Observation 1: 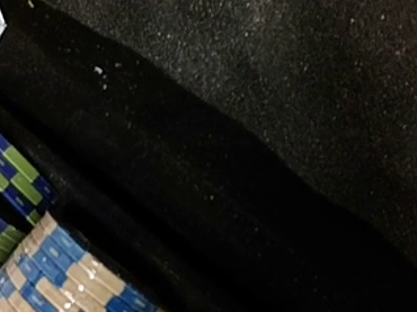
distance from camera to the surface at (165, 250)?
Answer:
Estimated at 9.6cm.
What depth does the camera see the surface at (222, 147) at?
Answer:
It's roughly 9.9cm from the lens.
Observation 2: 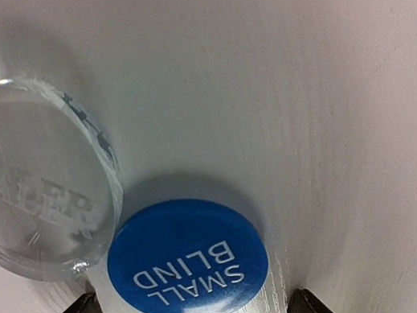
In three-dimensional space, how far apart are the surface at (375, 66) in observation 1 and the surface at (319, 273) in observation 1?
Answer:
Best guess: 4.3cm.
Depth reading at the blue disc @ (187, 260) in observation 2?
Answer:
The blue disc @ (187, 260) in observation 2 sits about 7.6cm away.
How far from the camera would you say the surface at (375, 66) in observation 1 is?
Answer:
About 7.6cm from the camera.
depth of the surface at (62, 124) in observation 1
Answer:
Maybe 10.7cm.
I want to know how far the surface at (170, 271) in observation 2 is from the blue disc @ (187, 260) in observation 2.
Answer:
Around 0.7cm.
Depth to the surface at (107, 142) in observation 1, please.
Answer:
10.2cm, roughly.
